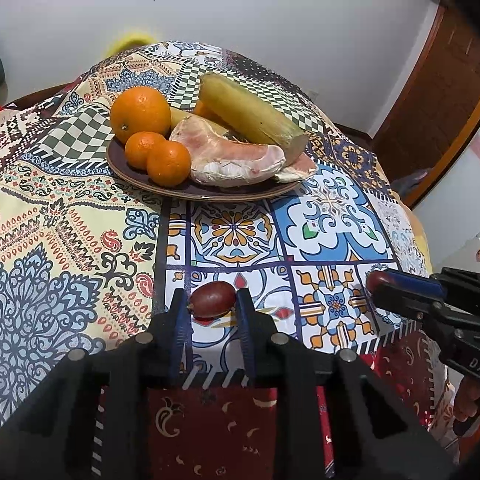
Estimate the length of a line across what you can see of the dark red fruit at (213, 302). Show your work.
Physical size ≈ 2.1 cm
Edges: (204, 284), (221, 317)
Size in the image = √((221 − 204)² + (317 − 284)²) = 37 px
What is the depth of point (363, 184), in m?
0.249
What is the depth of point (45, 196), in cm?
14.3
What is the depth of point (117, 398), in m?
0.048
